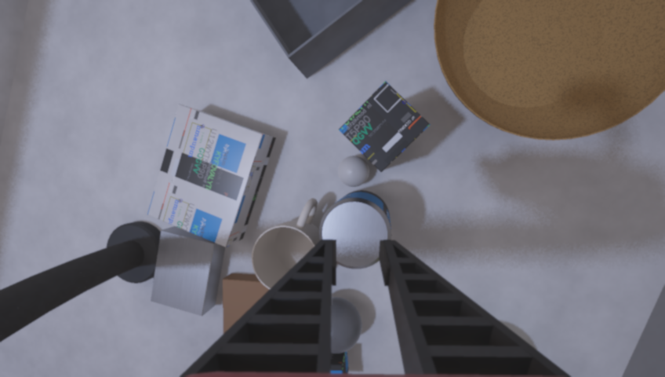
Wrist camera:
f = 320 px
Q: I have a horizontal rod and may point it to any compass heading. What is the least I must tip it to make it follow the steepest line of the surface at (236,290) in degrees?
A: 0
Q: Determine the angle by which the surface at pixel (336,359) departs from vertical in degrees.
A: 0
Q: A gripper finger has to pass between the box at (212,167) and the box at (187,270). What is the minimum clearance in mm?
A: 8
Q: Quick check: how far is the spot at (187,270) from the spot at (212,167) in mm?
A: 148
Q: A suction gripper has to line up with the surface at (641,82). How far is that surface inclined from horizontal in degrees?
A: 60
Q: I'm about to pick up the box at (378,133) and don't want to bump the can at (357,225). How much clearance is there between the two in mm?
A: 31
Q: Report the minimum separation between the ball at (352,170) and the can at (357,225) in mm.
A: 6
